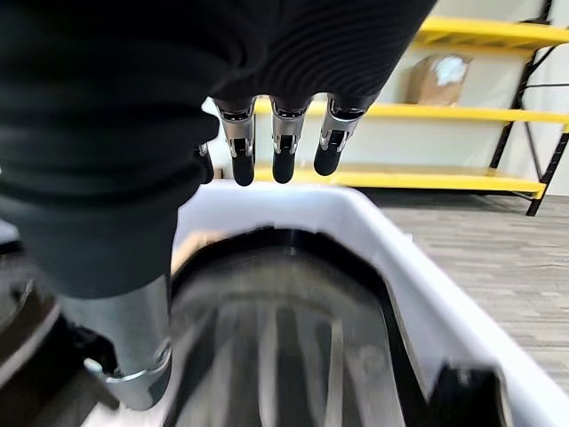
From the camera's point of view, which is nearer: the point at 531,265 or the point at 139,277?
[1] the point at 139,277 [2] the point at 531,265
1

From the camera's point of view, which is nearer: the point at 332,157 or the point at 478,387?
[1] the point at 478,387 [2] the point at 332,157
1

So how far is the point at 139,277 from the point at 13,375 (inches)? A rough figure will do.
2 in

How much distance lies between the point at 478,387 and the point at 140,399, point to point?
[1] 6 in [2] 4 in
2

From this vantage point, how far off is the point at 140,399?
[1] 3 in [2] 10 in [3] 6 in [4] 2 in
1

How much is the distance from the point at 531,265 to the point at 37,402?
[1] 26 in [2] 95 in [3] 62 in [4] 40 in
3

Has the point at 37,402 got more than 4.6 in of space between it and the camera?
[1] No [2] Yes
1

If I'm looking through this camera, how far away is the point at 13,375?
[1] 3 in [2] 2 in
1

